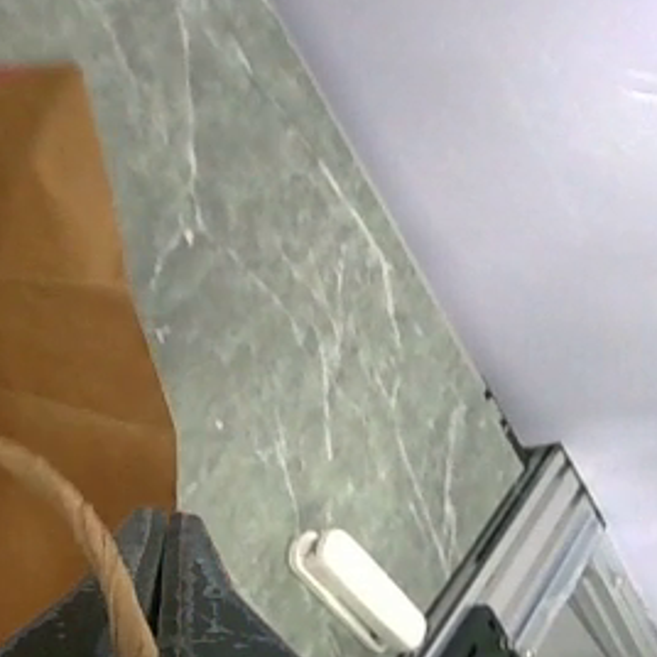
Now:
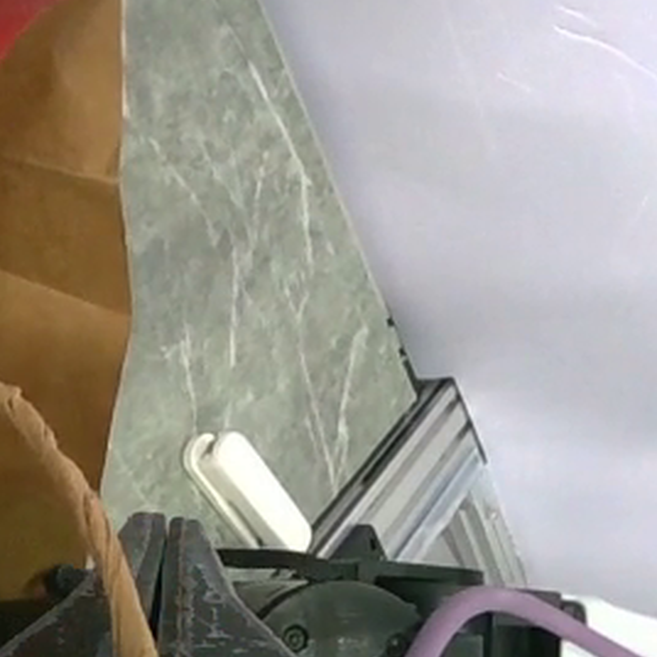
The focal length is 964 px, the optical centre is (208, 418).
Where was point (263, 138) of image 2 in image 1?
[339, 231]
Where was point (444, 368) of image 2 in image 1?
[550, 434]
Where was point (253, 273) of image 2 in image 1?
[342, 365]
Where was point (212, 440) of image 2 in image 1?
[315, 537]
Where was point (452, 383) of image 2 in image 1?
[560, 448]
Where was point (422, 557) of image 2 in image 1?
[547, 631]
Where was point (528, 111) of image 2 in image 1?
[605, 174]
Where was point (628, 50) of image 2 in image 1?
out of view
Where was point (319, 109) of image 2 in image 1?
[394, 193]
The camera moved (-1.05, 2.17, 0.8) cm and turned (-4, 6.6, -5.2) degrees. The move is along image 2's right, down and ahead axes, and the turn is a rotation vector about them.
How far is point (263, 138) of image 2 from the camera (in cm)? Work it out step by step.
Match in image 1: (339, 231)
Lens distortion: small
Without the rotation = (339, 231) rotated by (4, -6.6, 5.2) degrees = (248, 170)
Parallax in y = 170 - 138 = 32 px
Pixels from centre = 170 - 418 = -248 px
Depth = (focal length · move down - pixels from centre · move ahead) / parallax = (964 · 2.17 - (-248) · 0.8) / 32 = (2091.88 - (-198.4)) / 32 = 2290.28 / 32 = 71.6 cm
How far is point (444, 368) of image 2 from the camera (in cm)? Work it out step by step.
Match in image 1: (550, 434)
Lens distortion: small
Without the rotation = (550, 434) rotated by (4, -6.6, 5.2) degrees = (430, 392)
Parallax in y = 392 - 368 = 24 px
Pixels from centre = 392 - 418 = -26 px
Depth = (focal length · move down - pixels from centre · move ahead) / parallax = (964 · 2.17 - (-26) · 0.8) / 24 = (2091.88 - (-20.8)) / 24 = 2112.68 / 24 = 88.0 cm
